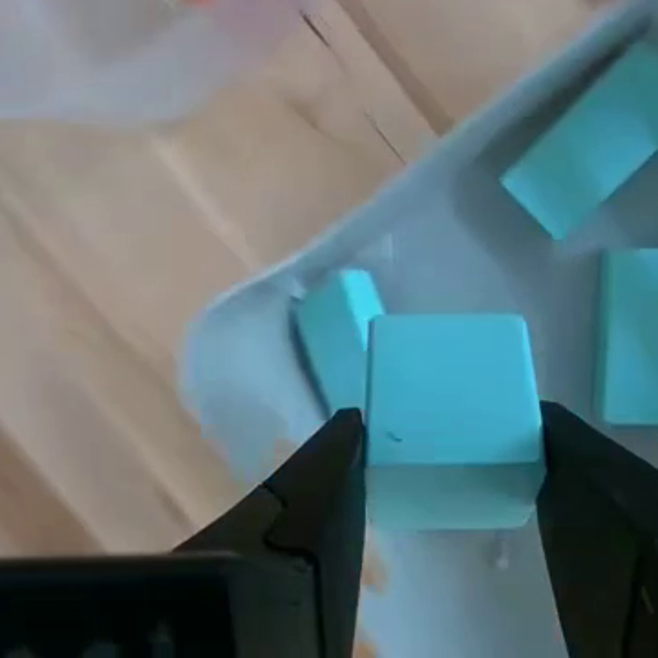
Measured across, the light blue cube near [456, 421] comes to 1 in.
The range from the camera to the light blue cube near [456, 421] is 4 in.
The distance from the light blue cube near [456, 421] to the light blue rectangular block near [337, 309] is 4 in.
